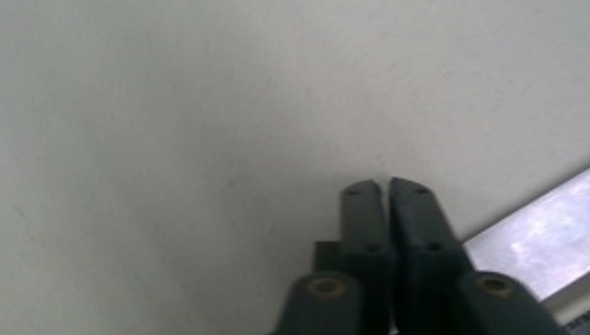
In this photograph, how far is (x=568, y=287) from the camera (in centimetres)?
8.5

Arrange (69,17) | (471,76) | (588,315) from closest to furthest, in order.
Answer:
(588,315) < (471,76) < (69,17)

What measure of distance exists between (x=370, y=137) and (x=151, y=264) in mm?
69

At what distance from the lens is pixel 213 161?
12.2 centimetres

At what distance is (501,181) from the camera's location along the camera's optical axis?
106 millimetres

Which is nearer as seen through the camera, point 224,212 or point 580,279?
point 580,279

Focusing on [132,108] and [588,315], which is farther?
[132,108]

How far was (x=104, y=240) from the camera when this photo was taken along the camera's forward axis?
0.128 metres

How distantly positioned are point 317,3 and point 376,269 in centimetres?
7.6

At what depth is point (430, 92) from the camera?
11.1 cm

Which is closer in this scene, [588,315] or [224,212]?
[588,315]

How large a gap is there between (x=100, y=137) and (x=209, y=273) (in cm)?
4.9

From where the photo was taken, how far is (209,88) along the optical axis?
0.404 feet

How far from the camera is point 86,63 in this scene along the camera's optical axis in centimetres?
13.1

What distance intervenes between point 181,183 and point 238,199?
17 millimetres

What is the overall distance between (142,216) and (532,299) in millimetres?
100

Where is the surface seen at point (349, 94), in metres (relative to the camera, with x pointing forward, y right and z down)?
(0.115, 0.014, -0.019)

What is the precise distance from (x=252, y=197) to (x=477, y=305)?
0.232 feet

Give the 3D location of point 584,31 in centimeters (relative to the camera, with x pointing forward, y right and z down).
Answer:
(10.3, 7.2, -3.4)

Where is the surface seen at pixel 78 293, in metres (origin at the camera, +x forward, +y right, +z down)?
(0.128, -0.060, 0.035)

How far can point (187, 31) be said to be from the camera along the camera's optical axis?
4.93 inches

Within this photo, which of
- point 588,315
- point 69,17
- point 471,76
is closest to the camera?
point 588,315

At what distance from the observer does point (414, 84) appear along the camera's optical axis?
112mm
